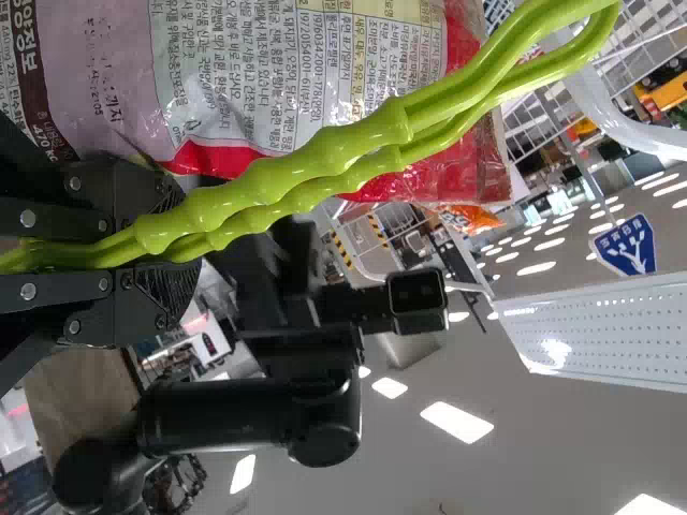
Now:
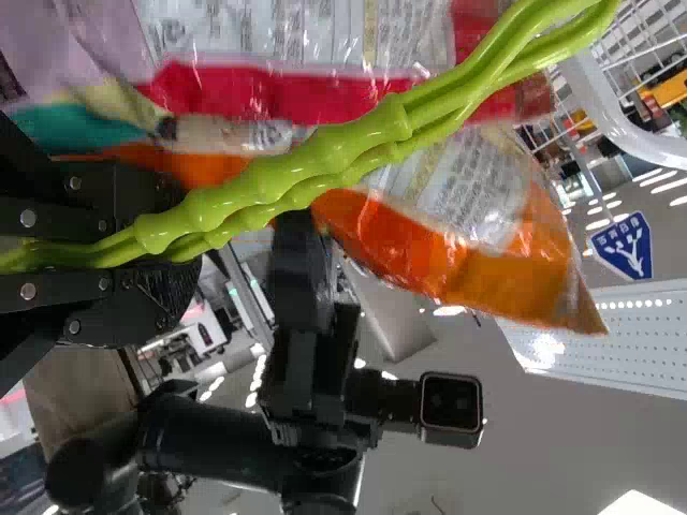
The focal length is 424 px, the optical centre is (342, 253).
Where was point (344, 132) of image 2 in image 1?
moved
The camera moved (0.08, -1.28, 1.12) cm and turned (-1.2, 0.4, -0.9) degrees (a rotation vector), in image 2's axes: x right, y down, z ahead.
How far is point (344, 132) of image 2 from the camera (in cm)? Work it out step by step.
Same point in image 1: it moved, so can't triangulate
Estimated depth ≈ 11.9 cm
